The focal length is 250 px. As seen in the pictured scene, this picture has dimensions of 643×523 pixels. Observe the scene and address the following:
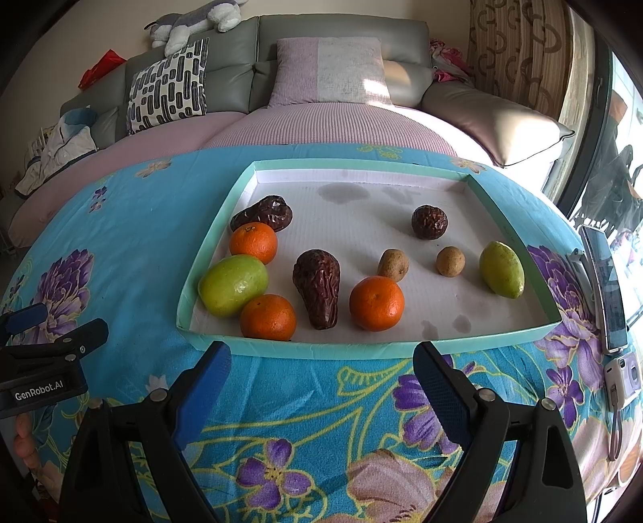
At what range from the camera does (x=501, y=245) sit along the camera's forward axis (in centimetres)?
16.9

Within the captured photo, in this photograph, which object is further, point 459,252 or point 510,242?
point 510,242

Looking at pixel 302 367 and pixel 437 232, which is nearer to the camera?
pixel 302 367

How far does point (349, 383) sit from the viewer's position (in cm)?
14.2

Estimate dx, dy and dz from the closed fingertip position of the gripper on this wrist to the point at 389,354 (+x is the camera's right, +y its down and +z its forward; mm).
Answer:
(41, 10, 10)

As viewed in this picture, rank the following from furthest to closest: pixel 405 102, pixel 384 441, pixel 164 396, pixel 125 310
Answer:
pixel 405 102, pixel 125 310, pixel 384 441, pixel 164 396

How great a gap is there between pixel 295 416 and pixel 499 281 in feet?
0.602

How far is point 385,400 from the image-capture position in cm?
13.3

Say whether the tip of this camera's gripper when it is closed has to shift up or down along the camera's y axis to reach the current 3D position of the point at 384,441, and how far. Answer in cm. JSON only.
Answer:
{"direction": "down", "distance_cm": 5.8}

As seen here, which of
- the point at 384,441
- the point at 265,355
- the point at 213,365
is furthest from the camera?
the point at 265,355

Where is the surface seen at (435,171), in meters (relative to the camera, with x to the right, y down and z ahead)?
(0.152, -0.138, 0.278)

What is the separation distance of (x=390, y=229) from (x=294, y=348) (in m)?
0.156

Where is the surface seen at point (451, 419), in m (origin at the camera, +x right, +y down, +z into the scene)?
(0.046, 0.050, 0.067)

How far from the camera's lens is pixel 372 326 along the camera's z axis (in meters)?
0.149

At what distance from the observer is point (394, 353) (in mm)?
139

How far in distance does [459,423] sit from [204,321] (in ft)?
0.558

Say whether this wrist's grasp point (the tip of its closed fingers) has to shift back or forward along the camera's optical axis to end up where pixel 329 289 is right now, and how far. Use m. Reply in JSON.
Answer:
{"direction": "forward", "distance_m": 0.029}

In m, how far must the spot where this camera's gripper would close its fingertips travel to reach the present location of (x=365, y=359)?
0.042

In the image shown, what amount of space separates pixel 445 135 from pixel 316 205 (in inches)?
18.46

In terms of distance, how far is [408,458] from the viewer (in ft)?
0.347

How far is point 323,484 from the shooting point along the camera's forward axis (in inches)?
3.91

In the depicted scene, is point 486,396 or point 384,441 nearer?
point 486,396

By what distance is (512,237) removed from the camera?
20.1 cm

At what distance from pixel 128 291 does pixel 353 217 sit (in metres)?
0.240

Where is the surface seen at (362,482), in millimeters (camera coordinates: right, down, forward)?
(23, 113, 99)

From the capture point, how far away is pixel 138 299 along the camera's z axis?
18.0 cm

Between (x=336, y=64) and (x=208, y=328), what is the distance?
34.39 inches
